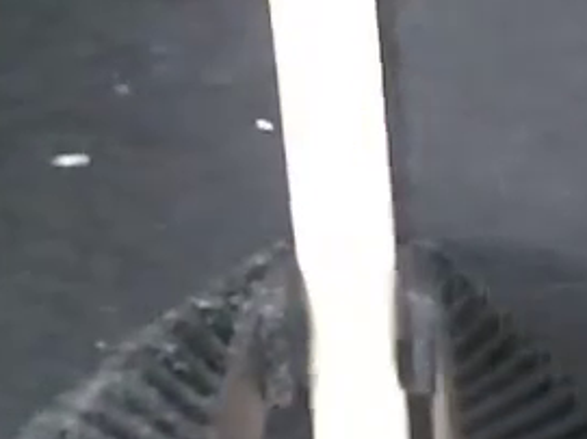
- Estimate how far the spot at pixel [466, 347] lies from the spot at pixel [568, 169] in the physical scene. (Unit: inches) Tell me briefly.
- approx 0.9 inches
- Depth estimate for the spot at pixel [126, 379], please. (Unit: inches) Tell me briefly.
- Depth: 4.1 inches.
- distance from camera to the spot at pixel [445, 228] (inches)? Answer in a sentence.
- It's 4.5 inches away.
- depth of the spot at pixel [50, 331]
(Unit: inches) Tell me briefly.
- 4.9 inches from the camera.
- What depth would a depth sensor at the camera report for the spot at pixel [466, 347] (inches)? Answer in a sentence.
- It's 4.2 inches away.
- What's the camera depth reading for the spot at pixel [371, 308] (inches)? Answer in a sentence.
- That's 4.7 inches.
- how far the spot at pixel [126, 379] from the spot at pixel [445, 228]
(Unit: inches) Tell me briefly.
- Looks like 1.5 inches.
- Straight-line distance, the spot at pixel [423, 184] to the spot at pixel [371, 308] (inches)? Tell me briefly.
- ~0.7 inches
